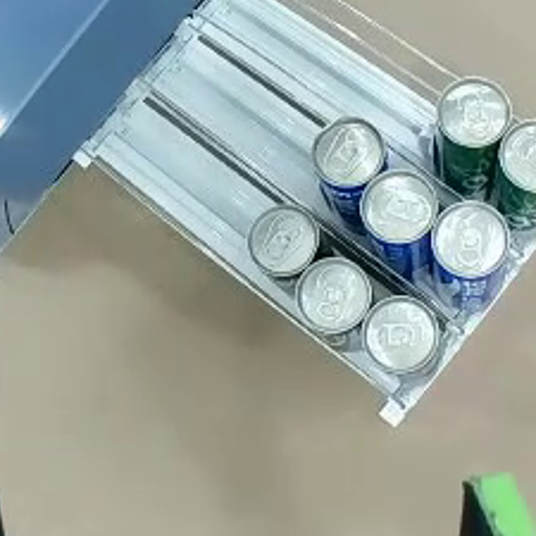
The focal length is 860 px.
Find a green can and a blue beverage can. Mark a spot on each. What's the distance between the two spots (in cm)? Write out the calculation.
Green can: pixel (472, 106), depth ≈ 56.8 cm
Blue beverage can: pixel (399, 201), depth ≈ 56.1 cm
Difference in the image plane ≈ 8.5 cm
Depth difference = 56.8 − 56.1 = 0.7 cm
Total distance = √(difference in the image plane² + depth difference²) = √(8.5² + 0.7²) = 8.5 cm
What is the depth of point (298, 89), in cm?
74.8
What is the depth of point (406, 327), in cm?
55.7
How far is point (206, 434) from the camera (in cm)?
69.4
